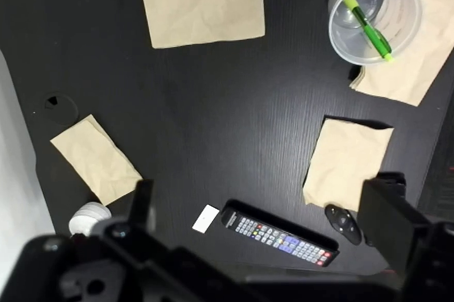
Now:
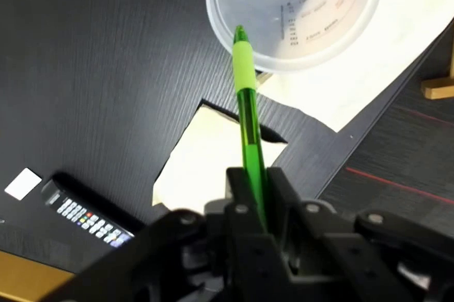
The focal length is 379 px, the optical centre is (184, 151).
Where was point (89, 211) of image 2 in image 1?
[259, 223]
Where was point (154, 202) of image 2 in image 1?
[305, 204]
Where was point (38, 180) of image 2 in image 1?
[216, 211]
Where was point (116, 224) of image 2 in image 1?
[281, 229]
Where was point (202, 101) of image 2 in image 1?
[325, 116]
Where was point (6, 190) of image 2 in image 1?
[193, 227]
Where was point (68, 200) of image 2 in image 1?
[243, 219]
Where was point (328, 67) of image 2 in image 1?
[404, 68]
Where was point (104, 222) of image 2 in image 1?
[272, 230]
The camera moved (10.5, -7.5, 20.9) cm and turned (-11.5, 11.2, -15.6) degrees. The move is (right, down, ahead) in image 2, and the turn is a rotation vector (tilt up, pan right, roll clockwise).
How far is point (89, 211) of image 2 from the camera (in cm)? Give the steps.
In image 1: (259, 223)
Lens distortion: small
Corrected for the turn = (259, 223) rotated by (11.5, -11.2, 15.6) degrees = (173, 153)
Disparity in x = 173 - 89 = 84 px
Pixels from centre = 173 - 184 = -11 px
Depth = (focal length × move right - pixels from centre × move ahead) / disparity = (379 × 10.5 - (-11) × 20.9) / 84 = (3979.5 - (-229.9)) / 84 = 4209.4 / 84 = 50.1 cm
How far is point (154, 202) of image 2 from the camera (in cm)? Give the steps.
In image 1: (305, 204)
Lens distortion: small
Corrected for the turn = (305, 204) rotated by (11.5, -11.2, 15.6) degrees = (219, 147)
Disparity in x = 219 - 154 = 65 px
Pixels from centre = 219 - 184 = 35 px
Depth = (focal length × move right - pixels from centre × move ahead) / disparity = (379 × 10.5 - 35 × 20.9) / 65 = (3979.5 - 731.5) / 65 = 3248 / 65 = 50.0 cm
